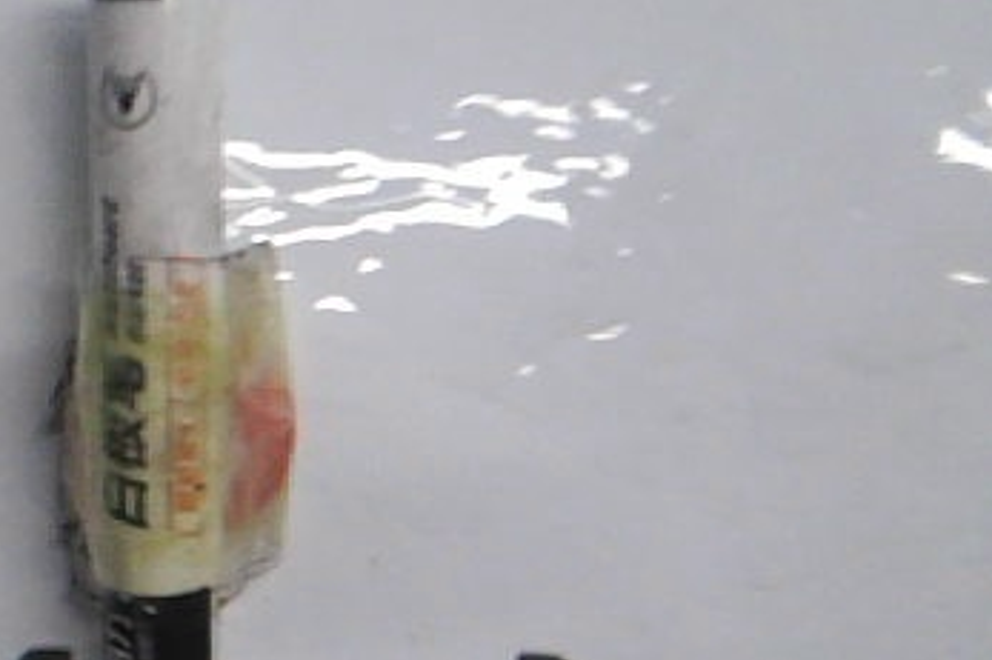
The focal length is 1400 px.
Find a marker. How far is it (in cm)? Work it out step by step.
Pixel: (155, 381)
Edge pixels: (81, 428), (227, 428)
Size in the image = 227 - 81 = 146 px
Physical size ≈ 1.7 cm
Depth = focal length · physical size / size in the image = 1400 · 1.7 / 146 = 16.3 cm
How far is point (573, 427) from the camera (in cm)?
20.0
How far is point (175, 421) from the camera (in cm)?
16.2
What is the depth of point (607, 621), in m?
0.21
